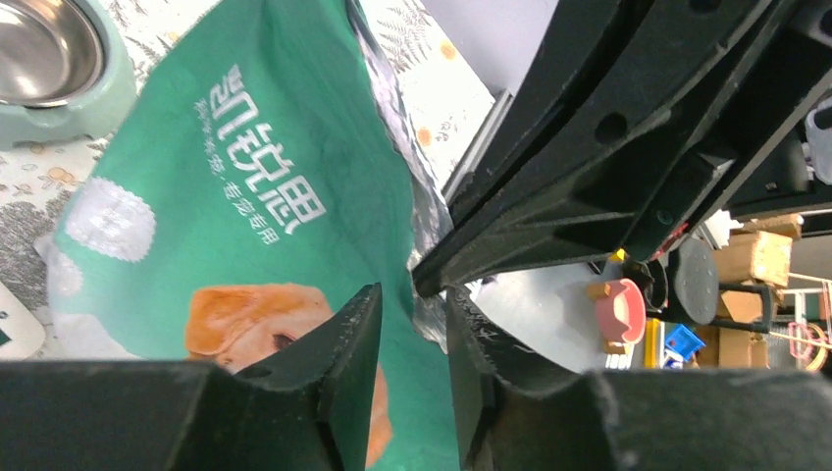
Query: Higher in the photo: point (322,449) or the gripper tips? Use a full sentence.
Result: In the photo, the gripper tips appear higher than point (322,449).
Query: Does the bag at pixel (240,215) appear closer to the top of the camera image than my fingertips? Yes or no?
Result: Yes.
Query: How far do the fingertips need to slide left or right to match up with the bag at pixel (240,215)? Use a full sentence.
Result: The sideways correction needed to align the end effector with the bag at pixel (240,215) is 67 millimetres to the left.
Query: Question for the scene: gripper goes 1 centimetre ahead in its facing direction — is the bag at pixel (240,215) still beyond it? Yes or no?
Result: Yes
